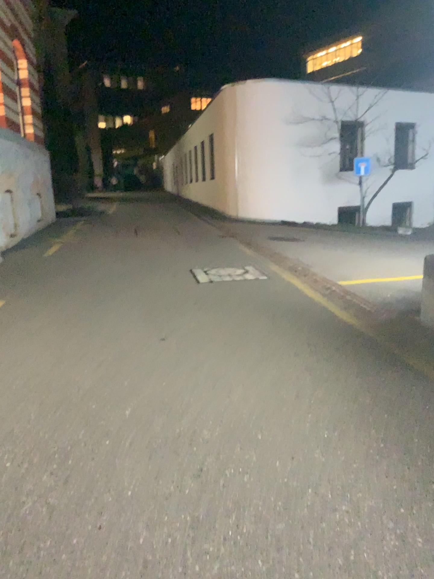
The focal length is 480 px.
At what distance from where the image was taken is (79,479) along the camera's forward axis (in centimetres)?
247

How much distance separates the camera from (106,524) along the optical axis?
2.14 meters

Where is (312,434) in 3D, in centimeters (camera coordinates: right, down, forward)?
(57, 90, 289)

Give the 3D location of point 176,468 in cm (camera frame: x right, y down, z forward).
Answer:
(-21, 98, 257)

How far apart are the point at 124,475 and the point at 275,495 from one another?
782 mm

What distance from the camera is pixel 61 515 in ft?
7.24

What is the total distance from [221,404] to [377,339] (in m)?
1.89

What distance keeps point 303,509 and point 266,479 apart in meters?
0.26

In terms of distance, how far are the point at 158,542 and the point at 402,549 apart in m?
1.02

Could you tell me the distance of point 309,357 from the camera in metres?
4.08

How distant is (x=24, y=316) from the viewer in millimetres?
4992

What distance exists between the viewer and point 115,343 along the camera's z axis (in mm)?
4355

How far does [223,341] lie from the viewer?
4.43 meters

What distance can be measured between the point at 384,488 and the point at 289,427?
70cm

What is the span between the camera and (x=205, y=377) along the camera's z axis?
12.1ft

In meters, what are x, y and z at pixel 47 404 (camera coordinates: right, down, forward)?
(-1.14, 0.82, 3.28)

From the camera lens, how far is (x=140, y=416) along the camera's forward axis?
3.12 m
